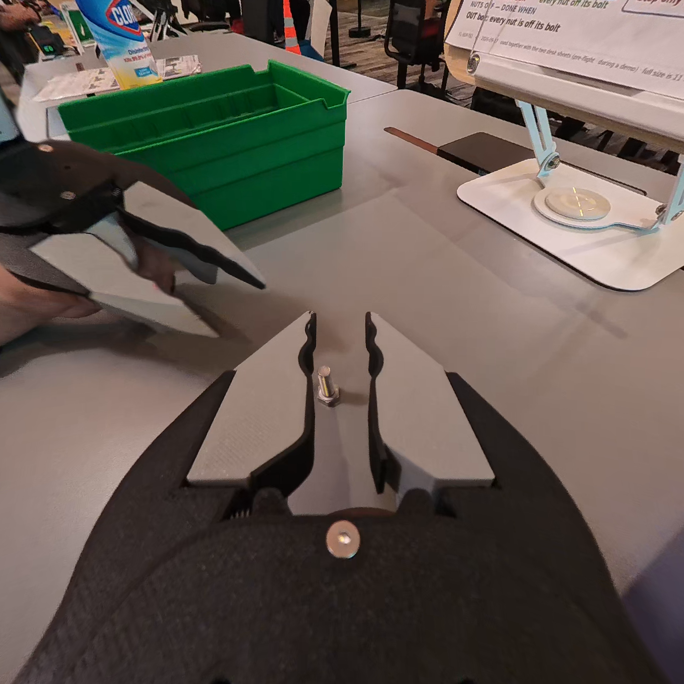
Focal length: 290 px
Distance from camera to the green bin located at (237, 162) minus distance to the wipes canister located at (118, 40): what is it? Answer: About -21.3 centimetres
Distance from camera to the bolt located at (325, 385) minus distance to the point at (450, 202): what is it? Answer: About -16.4 centimetres
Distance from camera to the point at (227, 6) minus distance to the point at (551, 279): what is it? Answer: About 385.3 centimetres
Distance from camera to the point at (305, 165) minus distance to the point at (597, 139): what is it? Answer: About -171.8 centimetres
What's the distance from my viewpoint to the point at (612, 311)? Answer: About 24.4 centimetres
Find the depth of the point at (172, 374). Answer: About 23.2 centimetres
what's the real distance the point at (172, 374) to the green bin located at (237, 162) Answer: About 22.4 centimetres
